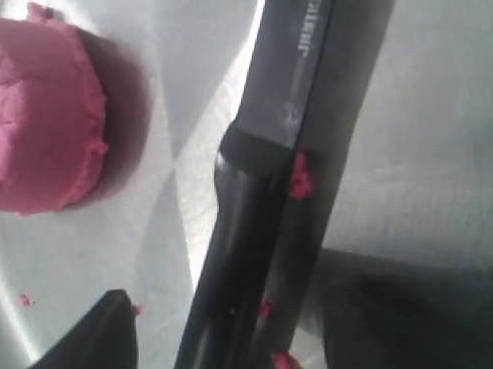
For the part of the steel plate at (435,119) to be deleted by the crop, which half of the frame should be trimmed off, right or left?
right
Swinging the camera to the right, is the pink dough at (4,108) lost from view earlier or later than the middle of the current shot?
earlier
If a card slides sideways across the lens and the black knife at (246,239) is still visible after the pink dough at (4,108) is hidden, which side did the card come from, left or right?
left
